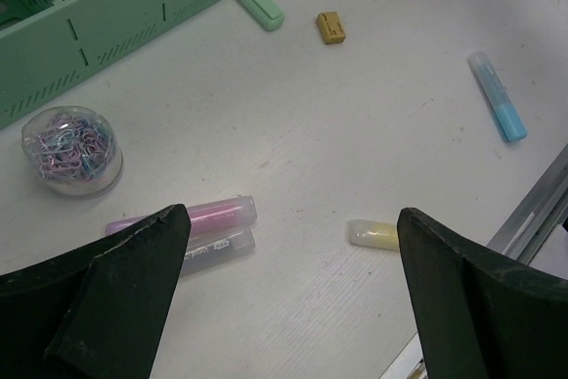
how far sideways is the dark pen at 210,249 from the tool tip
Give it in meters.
0.071 meters left
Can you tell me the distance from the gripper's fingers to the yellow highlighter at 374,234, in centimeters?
22.2 centimeters
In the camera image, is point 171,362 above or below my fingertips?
Below
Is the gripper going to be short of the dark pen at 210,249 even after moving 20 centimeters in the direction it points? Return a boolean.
False
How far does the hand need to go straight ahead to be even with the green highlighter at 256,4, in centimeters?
29.6 centimeters
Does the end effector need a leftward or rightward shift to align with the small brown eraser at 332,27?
Right
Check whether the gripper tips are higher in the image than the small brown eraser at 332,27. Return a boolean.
False
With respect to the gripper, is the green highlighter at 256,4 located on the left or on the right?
Left
